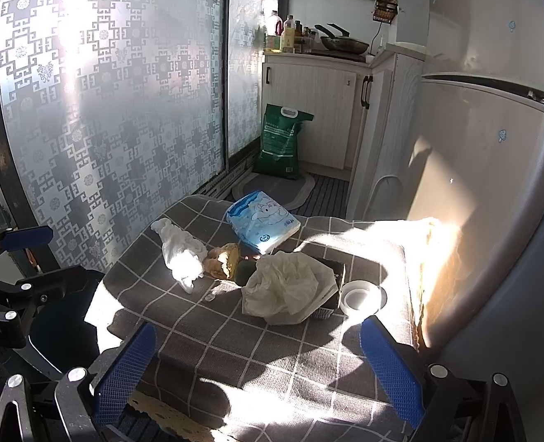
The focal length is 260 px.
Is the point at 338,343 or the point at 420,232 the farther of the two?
the point at 420,232

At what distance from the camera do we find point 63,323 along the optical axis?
0.368 meters

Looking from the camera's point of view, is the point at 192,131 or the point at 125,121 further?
the point at 192,131

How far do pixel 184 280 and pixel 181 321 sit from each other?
0.163 feet

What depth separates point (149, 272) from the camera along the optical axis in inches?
8.90

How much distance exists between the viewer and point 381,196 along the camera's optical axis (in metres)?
0.576

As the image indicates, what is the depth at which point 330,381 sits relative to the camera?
0.148 m

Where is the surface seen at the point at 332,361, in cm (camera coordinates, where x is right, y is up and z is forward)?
(4.8, -10.6, 16.9)

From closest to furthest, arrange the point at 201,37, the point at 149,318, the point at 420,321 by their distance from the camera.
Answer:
the point at 149,318, the point at 420,321, the point at 201,37

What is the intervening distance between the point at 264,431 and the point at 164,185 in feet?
2.622

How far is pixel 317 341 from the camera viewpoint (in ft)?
0.626

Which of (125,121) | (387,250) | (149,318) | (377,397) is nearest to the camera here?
(377,397)

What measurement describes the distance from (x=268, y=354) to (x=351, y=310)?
0.089 m

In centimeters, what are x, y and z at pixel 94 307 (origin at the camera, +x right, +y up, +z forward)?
(-16.6, -7.7, 18.3)

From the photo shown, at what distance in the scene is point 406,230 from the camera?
0.278 metres

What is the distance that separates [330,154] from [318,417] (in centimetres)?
146.4

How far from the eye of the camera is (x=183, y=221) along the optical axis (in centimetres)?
29.2

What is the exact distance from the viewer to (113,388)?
60mm

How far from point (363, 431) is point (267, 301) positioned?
0.424 ft

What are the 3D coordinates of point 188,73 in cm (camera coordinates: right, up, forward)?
(-27.9, 52.4, 74.7)

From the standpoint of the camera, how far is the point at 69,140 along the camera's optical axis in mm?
406

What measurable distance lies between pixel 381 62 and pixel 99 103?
30.74 inches
